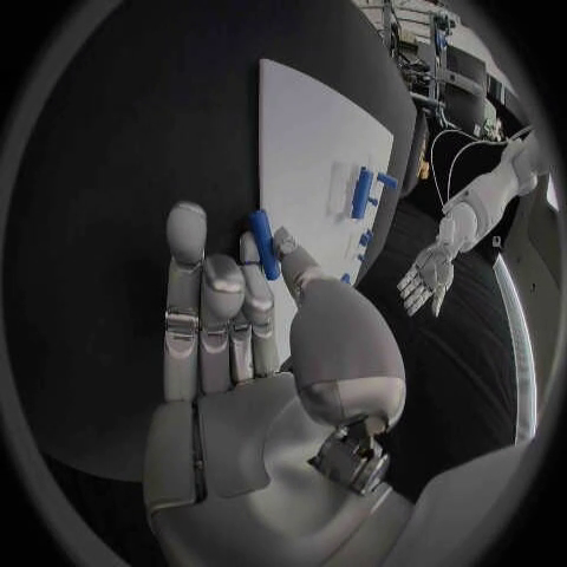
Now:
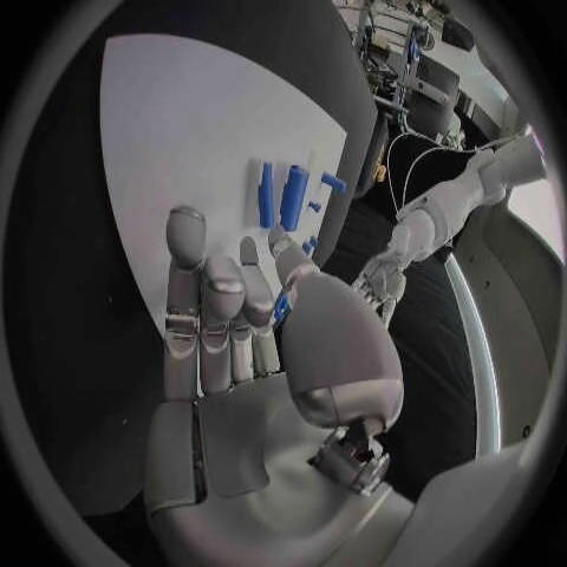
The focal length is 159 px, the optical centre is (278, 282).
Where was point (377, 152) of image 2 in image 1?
[419, 149]
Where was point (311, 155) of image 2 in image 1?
[369, 157]
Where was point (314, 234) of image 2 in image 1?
[369, 227]
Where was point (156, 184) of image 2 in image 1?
[284, 170]
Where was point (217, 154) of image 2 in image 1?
[318, 155]
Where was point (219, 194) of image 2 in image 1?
[316, 184]
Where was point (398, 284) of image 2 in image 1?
[448, 272]
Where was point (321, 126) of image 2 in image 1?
[376, 133]
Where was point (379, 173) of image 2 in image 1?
[423, 169]
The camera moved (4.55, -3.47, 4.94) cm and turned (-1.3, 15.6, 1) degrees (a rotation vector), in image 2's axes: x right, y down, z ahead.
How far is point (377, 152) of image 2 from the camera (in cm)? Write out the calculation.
Same point in image 1: (419, 149)
Lens distortion: too large to triangulate
Depth by eye: about 105.7 cm
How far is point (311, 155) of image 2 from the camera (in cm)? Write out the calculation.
Same point in image 1: (369, 157)
Lens distortion: too large to triangulate
Depth by eye: about 20.2 cm
